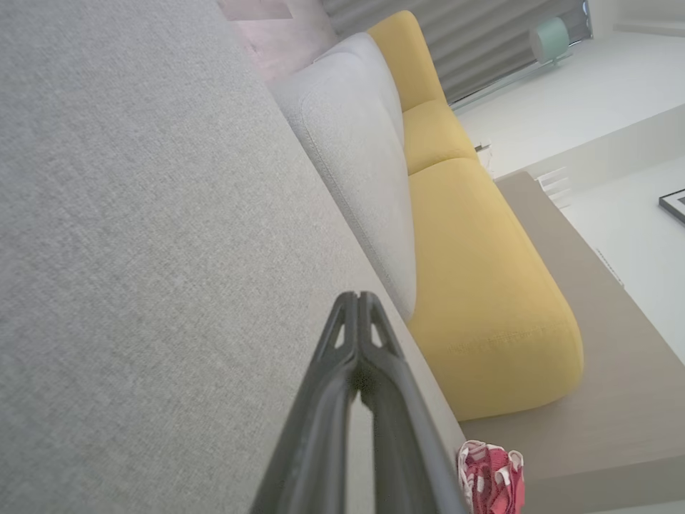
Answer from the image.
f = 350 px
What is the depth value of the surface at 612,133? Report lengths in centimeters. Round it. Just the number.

171

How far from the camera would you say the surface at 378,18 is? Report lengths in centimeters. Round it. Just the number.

320

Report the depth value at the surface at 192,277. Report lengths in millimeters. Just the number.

196

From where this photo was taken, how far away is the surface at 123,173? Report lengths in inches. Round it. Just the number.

7

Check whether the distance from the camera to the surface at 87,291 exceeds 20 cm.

no

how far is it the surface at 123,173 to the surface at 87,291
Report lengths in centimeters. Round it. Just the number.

7

